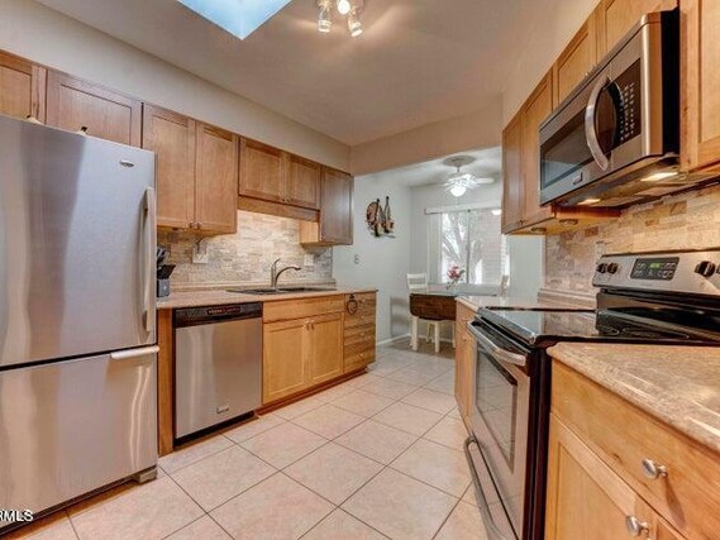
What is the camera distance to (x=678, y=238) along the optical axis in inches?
49.5

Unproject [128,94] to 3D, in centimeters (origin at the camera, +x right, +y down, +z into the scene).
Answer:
(-148, -112, 196)

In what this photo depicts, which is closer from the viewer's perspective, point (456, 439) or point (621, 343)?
point (621, 343)

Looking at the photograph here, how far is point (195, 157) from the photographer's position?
7.37 ft

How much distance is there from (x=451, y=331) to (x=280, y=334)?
3163mm

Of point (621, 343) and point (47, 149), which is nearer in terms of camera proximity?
point (621, 343)

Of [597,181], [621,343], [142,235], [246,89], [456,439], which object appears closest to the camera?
[621,343]

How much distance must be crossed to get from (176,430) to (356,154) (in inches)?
125

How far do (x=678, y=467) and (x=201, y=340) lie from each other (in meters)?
2.08

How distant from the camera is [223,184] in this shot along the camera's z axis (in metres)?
2.42

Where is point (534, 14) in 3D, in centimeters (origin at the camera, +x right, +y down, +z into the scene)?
(98, -145, 187)

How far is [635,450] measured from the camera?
2.07 ft

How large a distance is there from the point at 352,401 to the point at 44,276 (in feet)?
7.15

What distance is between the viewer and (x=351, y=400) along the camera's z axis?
2725 millimetres

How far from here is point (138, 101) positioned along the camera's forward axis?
1972 millimetres

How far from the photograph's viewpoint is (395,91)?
8.65 feet

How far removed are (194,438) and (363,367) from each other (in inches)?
69.9

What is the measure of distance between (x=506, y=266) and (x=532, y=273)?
2.53ft

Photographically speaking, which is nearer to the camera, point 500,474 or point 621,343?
point 621,343

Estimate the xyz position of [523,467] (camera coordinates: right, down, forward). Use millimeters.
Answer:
(513, 627, 1044)

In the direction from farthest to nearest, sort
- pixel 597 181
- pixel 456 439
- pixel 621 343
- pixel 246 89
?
pixel 246 89
pixel 456 439
pixel 597 181
pixel 621 343

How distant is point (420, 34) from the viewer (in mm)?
2004

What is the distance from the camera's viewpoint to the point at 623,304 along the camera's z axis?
1359 millimetres
